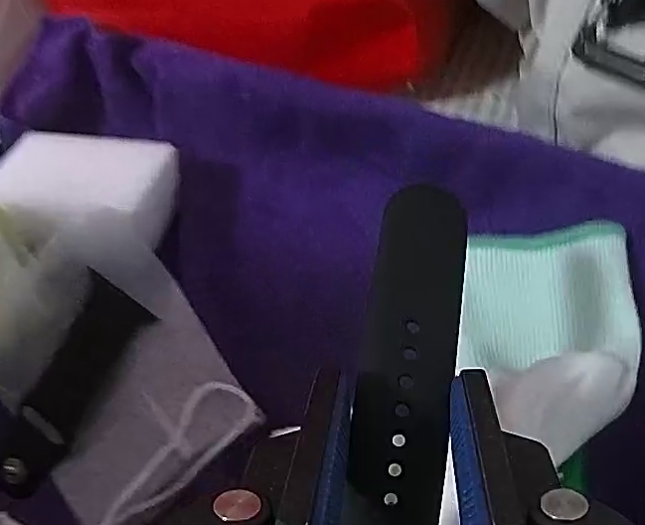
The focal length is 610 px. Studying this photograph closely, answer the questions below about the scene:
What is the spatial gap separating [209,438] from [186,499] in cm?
2.4

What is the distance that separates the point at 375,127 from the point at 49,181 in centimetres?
13.6

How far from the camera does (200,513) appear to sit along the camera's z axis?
0.08 meters

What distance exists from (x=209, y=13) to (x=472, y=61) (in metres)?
0.14

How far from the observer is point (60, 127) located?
293 millimetres

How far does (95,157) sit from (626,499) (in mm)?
234

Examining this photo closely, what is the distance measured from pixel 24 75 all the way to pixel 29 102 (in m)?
0.03

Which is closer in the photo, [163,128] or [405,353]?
[405,353]

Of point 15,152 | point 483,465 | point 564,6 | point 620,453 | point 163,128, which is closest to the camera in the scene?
point 483,465

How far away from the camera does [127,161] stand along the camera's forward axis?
0.24 m

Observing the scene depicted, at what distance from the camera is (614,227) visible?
0.20 meters

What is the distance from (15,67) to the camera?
0.34m

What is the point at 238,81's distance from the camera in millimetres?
261

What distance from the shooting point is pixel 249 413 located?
0.20 meters

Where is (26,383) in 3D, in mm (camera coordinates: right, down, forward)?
(-117, 48, 217)

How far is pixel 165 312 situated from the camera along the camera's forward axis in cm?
22.0

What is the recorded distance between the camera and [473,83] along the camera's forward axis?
0.950 feet

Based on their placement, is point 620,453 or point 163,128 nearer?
point 620,453

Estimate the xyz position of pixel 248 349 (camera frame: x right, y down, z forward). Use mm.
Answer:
(-27, 32, 221)

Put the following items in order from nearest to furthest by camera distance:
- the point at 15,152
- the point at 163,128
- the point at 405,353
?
the point at 405,353 < the point at 15,152 < the point at 163,128

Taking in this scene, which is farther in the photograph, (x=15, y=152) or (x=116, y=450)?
(x=15, y=152)

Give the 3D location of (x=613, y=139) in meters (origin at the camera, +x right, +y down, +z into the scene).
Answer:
(0.105, -0.045, 0.202)

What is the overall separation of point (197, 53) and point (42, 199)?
0.330 ft
